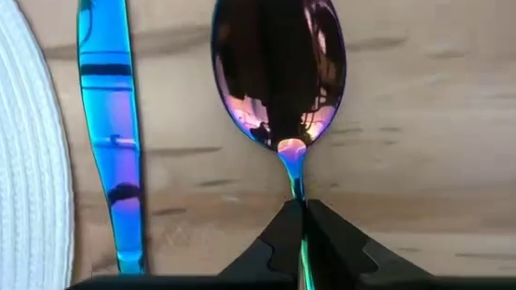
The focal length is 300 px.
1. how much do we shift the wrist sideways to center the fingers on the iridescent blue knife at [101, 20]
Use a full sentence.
To be in line with the iridescent blue knife at [101, 20], the fingertips should slide 6.9 cm to the left.
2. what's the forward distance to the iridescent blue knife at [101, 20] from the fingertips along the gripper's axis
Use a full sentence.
In the pointing direction, the distance still to close between the jaws and the iridescent blue knife at [101, 20] is 1.8 cm.
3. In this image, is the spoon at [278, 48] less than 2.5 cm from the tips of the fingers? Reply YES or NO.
NO
